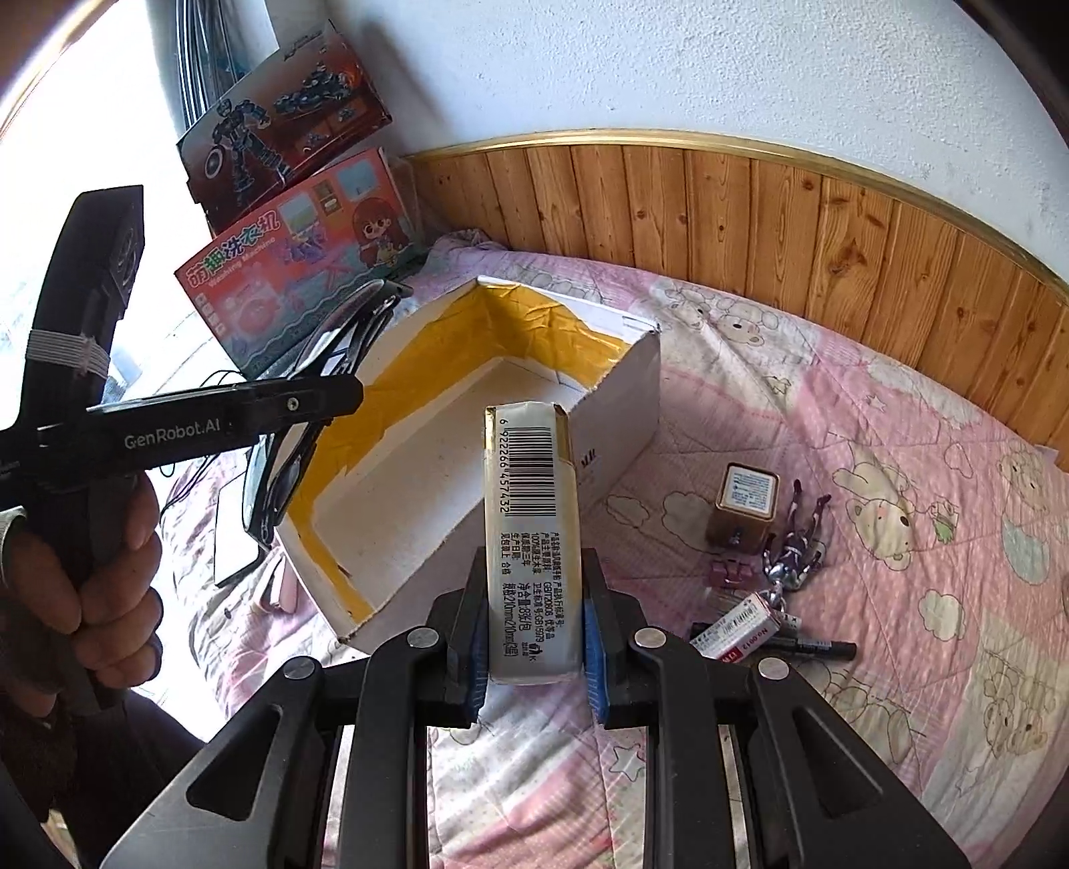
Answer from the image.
**Question:** The small red-white pack @ 738,628 would linger in the frame longest under a pan in which direction, left or right?
**Answer:** right

**Question:** Of the two ends of the x-interval covering the small red-white pack @ 738,628 and the tissue pack @ 532,529, which, left or right, is set by the small red-white pack @ 738,628?
**Answer:** right

